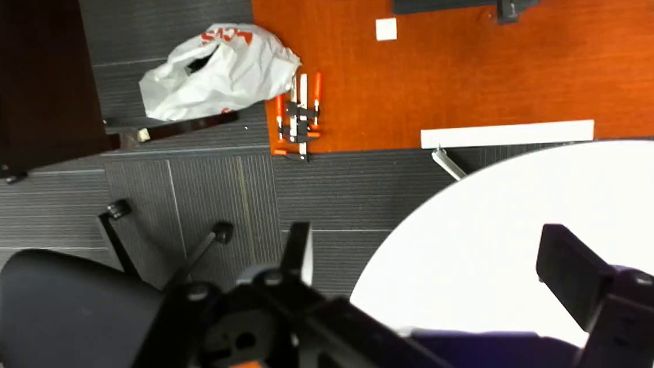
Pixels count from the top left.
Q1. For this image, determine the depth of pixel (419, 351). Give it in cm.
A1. ~8 cm

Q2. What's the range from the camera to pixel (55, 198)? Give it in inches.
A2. ~59 in

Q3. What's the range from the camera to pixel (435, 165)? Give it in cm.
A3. ~114 cm

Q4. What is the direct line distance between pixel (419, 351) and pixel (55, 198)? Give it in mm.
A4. ~1715 mm

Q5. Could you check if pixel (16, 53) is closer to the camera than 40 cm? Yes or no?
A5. No

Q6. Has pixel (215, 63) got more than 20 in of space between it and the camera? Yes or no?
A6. Yes

